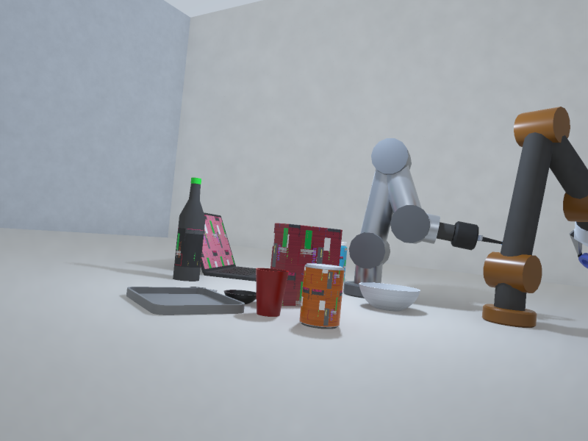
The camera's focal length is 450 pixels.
(1) Compute the depth of the tray at <184, 299> in camera coordinates. Report lengths in m.
Solution: Maybe 0.947 meters.
(2) Compute the depth of the bowl at <389, 296> in camera coordinates. Report lengths in m.
Solution: Maybe 1.049 meters.
(3) Compute the depth of the bottle at <189, 237> in camera coordinates. Report lengths in m.
Solution: Maybe 1.287 meters.
(4) Compute the depth of the cup at <270, 291> in camera coordinates. Report lengths in m.
Solution: Maybe 0.856 meters.
(5) Compute the depth of the point at <36, 370> in camera coordinates. Report lengths in m.
Solution: Maybe 0.453 meters.
(6) Compute the depth of the point at <492, 264> in camera coordinates. Report lengths in m.
Solution: Maybe 1.074 meters.
(7) I want the one farther from the camera, the point at <218, 223> or the point at <343, 327>.
Solution: Probably the point at <218, 223>.
(8) Depth check: is the point at <506, 278> in front of the point at <434, 439> from the camera's point of view?
Solution: No
